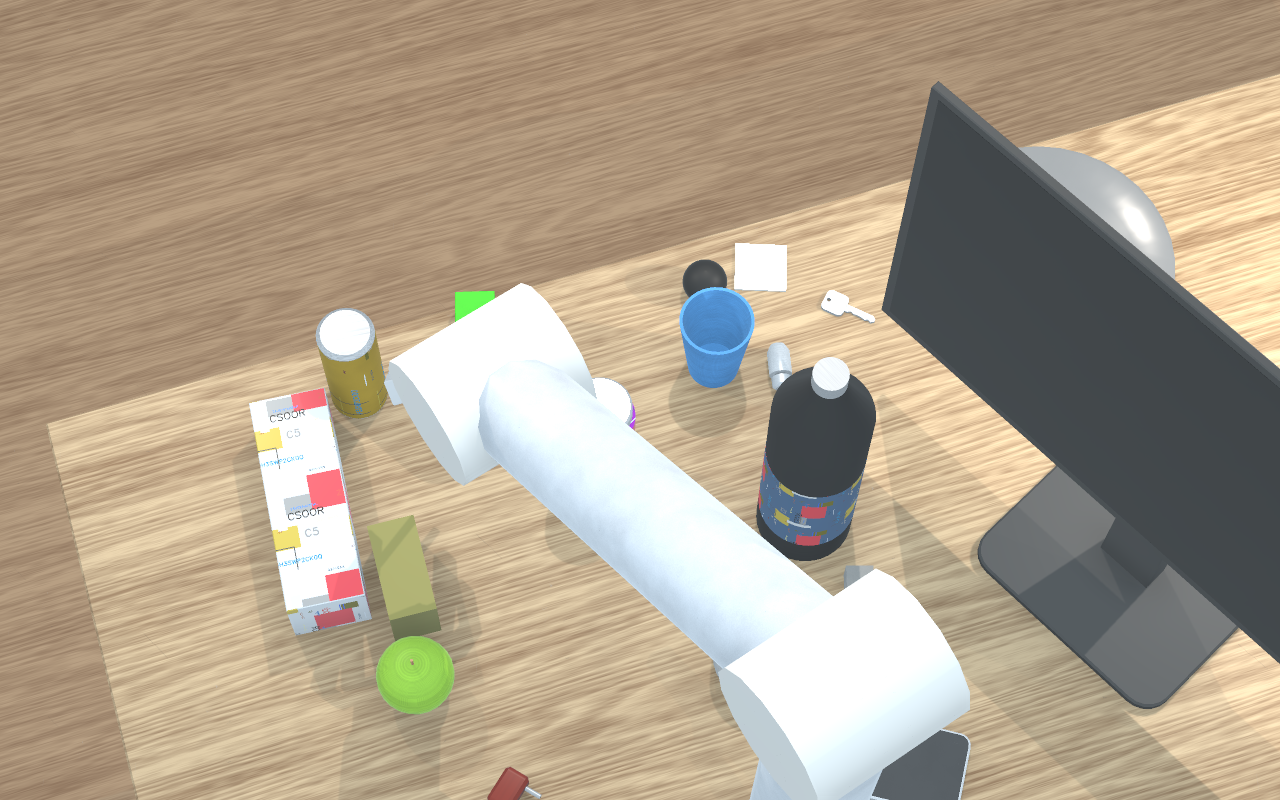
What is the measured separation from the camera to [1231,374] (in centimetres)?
174.9

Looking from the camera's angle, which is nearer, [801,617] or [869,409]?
[801,617]

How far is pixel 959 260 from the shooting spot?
196.3 cm

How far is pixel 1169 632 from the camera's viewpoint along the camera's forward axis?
2.124m

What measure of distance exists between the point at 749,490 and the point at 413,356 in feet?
1.820

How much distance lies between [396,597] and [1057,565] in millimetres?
600

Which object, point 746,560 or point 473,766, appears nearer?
point 746,560

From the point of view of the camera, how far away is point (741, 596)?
4.884 feet

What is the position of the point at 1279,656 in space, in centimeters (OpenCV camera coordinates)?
(54.3, 21.8, 200.3)

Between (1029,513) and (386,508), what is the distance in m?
0.593

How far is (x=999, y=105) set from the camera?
3.125m

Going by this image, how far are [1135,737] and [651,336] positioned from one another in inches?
22.94

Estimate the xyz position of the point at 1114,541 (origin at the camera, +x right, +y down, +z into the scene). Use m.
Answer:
(0.428, 0.128, 2.126)

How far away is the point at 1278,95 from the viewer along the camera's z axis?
237.0cm

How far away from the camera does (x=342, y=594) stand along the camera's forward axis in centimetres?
207.3

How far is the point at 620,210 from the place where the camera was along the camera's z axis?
10.022ft

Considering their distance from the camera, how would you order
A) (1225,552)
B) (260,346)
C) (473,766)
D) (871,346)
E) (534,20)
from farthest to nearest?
(534,20), (260,346), (871,346), (473,766), (1225,552)
